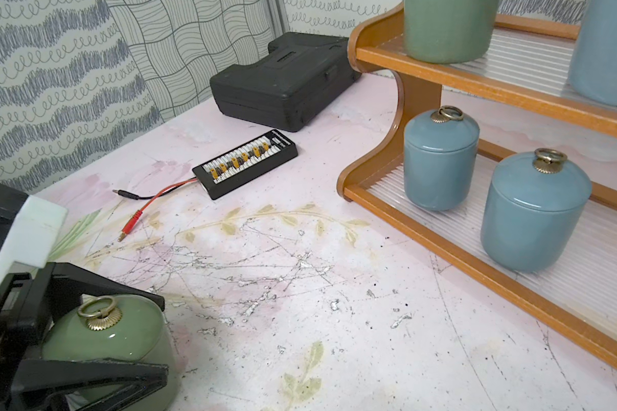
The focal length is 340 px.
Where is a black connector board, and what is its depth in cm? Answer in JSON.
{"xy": [266, 152], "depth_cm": 50.7}
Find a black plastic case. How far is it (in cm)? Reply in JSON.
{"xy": [276, 92], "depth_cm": 53.1}
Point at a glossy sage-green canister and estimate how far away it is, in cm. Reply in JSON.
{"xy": [115, 329], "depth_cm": 24.2}
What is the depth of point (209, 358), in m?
0.320
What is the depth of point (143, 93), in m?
0.647
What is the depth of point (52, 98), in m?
0.552
